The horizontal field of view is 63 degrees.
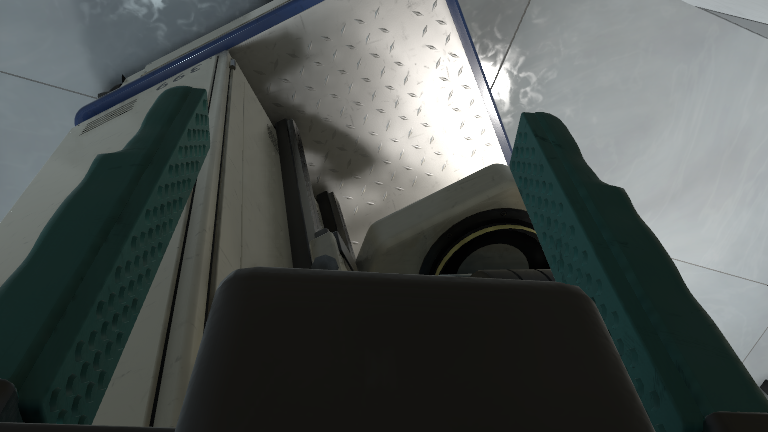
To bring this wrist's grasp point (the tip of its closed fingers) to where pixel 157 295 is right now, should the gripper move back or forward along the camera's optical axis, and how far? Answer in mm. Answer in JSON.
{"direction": "forward", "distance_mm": 185}

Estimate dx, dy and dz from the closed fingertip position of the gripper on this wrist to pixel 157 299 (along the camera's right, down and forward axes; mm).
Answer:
(-120, 69, 181)

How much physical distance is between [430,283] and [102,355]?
65 mm

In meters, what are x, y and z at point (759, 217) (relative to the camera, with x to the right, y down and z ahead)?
(0.875, 0.004, 1.464)

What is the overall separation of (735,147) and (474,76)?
71.6 cm

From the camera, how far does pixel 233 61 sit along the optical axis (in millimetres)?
844

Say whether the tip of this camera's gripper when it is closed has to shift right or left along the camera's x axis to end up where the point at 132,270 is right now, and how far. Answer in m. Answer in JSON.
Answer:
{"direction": "left", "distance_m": 0.037}

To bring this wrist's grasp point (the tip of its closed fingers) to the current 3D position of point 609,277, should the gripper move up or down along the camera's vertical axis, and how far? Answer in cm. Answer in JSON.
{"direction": "down", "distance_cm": 3.4}

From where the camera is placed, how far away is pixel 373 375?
0.042 meters

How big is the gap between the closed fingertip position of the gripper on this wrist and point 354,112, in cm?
84.1

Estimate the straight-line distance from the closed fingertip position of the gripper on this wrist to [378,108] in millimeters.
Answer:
845

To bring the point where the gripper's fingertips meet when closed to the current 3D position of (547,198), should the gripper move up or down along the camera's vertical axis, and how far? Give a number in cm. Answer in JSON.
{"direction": "down", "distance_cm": 1.9}

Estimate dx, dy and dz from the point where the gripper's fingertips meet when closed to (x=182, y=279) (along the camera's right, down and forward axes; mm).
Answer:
(-111, 60, 195)

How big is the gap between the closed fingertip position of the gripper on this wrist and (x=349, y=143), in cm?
85.6

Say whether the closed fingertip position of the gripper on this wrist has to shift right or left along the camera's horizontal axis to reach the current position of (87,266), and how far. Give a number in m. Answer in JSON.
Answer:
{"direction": "left", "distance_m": 0.041}

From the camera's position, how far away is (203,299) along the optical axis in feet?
1.148

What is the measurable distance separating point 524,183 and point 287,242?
1.588 ft

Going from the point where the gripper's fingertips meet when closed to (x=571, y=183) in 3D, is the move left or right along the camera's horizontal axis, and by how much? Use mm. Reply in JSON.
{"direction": "right", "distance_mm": 45}

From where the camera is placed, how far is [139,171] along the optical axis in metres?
0.121

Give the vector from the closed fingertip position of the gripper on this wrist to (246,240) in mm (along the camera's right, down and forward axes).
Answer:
(-99, 42, 309)
